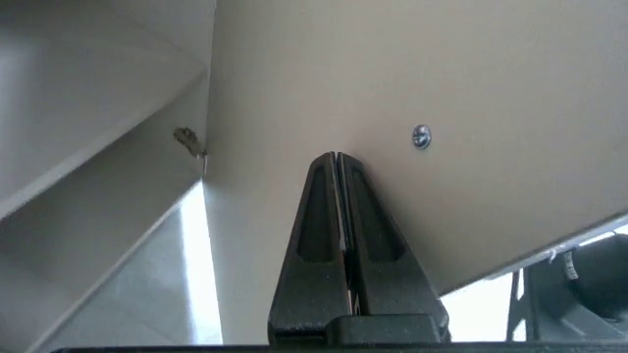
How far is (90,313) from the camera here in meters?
0.59

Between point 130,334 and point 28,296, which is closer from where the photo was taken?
point 28,296

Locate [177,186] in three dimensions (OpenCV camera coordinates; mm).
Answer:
(-262, 12, 623)

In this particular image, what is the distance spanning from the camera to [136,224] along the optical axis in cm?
55.7

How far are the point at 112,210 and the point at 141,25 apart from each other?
308mm

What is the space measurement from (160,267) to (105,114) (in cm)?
42.9

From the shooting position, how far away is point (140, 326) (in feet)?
2.01

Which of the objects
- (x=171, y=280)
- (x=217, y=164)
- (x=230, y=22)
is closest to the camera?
(x=230, y=22)

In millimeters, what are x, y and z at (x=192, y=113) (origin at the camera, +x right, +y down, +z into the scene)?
(-202, -115, 543)

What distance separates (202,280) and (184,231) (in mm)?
120

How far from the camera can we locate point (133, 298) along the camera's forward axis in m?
0.63

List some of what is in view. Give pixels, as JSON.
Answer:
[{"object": "screw", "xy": [422, 136]}]

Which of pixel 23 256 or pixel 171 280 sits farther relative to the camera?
pixel 171 280

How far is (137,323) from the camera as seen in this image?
61.3 cm

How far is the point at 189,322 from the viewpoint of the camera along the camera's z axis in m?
0.65

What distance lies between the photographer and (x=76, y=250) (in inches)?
19.62

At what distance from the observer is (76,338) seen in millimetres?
566

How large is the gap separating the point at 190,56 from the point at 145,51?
0.190ft
